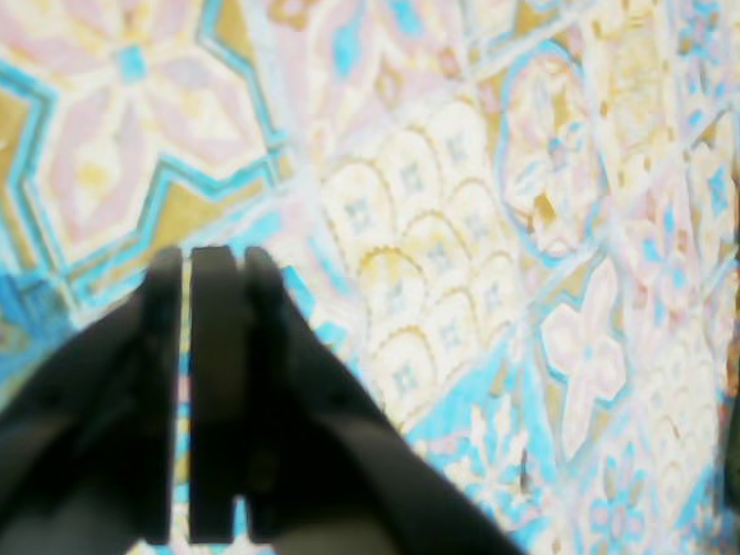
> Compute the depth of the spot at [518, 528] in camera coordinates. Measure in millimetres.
280 millimetres
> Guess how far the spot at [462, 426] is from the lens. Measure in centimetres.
25.1 centimetres
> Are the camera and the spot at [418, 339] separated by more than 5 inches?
yes
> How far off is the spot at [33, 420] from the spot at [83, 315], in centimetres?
6.8 centimetres
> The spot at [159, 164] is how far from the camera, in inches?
6.1 inches
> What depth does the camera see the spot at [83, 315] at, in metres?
0.138 metres
